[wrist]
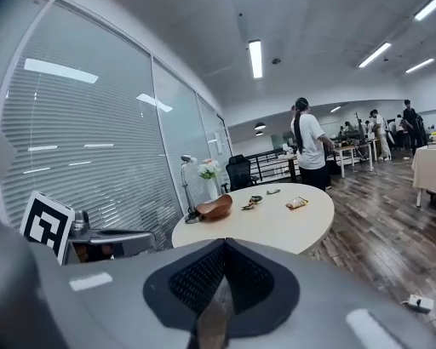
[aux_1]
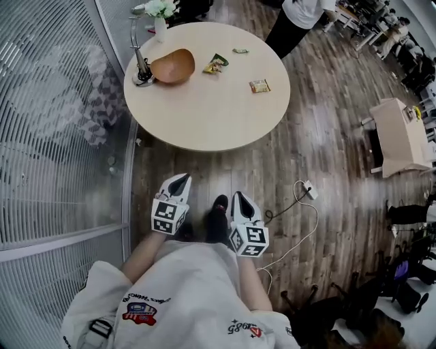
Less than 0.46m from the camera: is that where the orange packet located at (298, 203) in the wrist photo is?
no

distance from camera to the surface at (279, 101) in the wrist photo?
3.30m

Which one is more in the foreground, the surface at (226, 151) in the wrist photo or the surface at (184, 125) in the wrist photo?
the surface at (184, 125) in the wrist photo

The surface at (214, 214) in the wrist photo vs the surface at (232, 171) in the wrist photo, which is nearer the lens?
the surface at (214, 214) in the wrist photo

